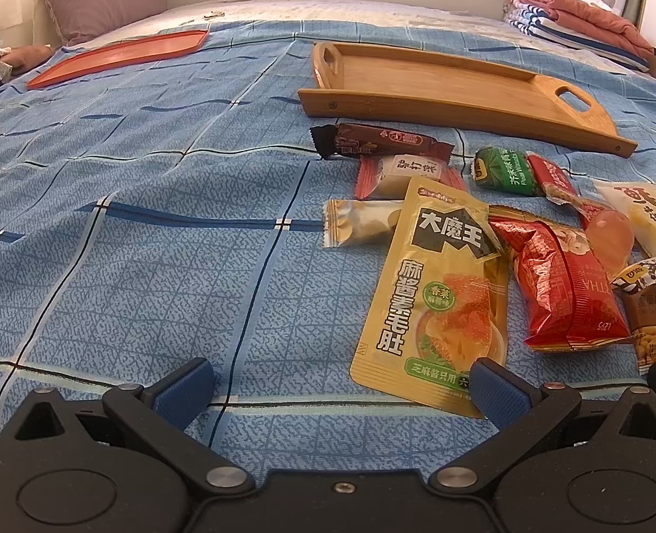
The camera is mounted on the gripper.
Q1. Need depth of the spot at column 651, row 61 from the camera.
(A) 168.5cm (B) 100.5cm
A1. B

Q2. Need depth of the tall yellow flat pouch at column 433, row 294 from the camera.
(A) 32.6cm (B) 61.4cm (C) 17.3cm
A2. C

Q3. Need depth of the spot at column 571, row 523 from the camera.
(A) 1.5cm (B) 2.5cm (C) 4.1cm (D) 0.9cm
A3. C

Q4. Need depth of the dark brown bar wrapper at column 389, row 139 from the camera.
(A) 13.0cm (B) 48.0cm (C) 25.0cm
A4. C

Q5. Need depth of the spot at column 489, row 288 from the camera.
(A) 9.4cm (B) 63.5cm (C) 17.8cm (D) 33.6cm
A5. C

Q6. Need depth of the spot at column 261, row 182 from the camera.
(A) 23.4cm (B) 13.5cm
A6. A

